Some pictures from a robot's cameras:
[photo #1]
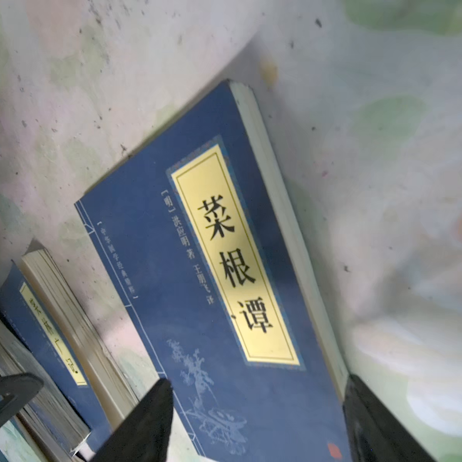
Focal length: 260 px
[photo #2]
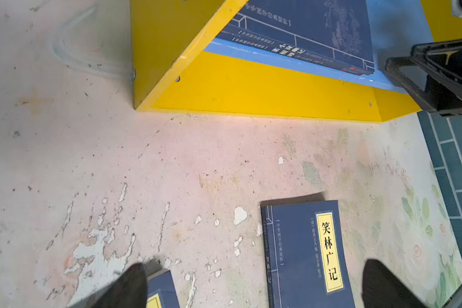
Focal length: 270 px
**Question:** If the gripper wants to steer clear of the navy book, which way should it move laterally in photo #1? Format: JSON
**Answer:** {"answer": "right"}

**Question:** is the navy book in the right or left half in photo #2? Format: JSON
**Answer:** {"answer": "right"}

